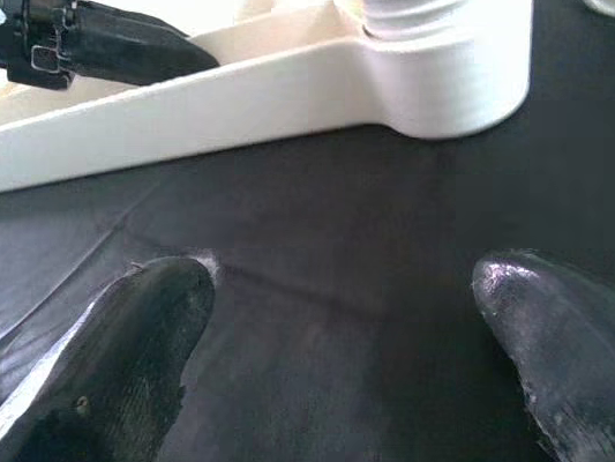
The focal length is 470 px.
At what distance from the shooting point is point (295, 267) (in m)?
0.152

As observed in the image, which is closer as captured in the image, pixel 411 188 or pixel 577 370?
pixel 577 370

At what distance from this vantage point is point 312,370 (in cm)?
12.3

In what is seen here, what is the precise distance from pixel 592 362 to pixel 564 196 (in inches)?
3.09

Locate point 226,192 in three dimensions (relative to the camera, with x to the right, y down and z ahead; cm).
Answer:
(-3.4, -1.6, 19.7)

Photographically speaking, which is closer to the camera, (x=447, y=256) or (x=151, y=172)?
(x=447, y=256)

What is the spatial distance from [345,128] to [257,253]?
69 mm

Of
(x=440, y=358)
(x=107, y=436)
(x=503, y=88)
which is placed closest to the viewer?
(x=107, y=436)

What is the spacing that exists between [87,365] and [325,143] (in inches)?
5.75

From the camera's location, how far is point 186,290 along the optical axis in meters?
0.088

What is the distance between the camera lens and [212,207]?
19.4cm

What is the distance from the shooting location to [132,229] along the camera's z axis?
206 millimetres

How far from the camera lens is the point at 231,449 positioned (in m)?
0.116

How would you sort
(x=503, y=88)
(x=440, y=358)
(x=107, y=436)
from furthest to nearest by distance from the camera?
(x=503, y=88) → (x=440, y=358) → (x=107, y=436)

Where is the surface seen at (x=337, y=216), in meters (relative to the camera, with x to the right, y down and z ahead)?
(0.010, -0.005, 0.162)

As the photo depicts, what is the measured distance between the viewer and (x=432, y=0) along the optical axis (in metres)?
0.131

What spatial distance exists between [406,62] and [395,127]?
35 mm

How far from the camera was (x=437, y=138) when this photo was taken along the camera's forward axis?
0.547ft

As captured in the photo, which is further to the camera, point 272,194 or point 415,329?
point 272,194

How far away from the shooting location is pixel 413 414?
0.344 ft

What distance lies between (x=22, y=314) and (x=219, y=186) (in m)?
0.096

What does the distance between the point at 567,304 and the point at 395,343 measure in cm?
5.5

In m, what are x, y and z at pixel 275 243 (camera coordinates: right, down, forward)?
(-0.011, 0.004, 0.164)
